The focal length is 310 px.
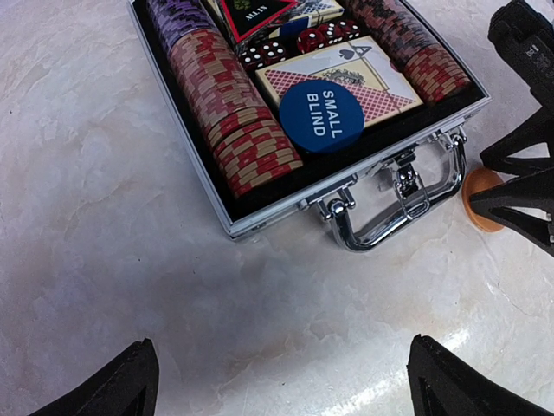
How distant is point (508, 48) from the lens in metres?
0.09

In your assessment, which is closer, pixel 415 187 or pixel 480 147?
pixel 415 187

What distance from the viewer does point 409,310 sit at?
0.549 feet

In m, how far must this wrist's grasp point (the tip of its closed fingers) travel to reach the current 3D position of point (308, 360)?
0.07

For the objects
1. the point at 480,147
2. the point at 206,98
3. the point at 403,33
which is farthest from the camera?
the point at 480,147

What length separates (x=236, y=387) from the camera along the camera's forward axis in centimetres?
15.1

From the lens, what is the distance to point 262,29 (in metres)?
0.17

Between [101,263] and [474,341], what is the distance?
247 millimetres

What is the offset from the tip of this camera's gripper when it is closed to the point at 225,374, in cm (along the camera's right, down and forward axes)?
(-3.1, 4.2, 5.8)

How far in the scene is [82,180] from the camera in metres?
0.18

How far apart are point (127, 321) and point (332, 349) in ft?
0.40

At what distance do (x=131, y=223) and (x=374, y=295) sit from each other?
152 mm

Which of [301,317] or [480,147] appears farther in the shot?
[480,147]

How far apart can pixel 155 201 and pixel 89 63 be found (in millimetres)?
146

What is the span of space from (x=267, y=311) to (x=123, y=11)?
285 mm

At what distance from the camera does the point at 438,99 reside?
170 millimetres

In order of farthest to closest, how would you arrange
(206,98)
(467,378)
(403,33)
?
(403,33), (206,98), (467,378)

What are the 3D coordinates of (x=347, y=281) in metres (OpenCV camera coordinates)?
(0.040, 0.042, 0.170)

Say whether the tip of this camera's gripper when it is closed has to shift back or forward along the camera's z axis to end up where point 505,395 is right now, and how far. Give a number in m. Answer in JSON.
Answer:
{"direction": "back", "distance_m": 0.045}

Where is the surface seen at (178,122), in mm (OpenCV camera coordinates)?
(-53, -46, 154)

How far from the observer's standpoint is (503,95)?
219 mm

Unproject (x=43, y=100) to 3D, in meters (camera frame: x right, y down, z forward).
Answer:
(-0.196, -0.091, 0.192)

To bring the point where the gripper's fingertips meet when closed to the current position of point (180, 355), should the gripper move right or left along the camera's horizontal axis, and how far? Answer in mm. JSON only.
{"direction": "left", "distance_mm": 56}

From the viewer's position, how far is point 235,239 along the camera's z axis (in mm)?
169

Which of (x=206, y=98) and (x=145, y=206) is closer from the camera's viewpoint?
(x=206, y=98)

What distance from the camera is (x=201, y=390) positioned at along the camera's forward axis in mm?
149

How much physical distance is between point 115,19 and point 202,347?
0.921 ft
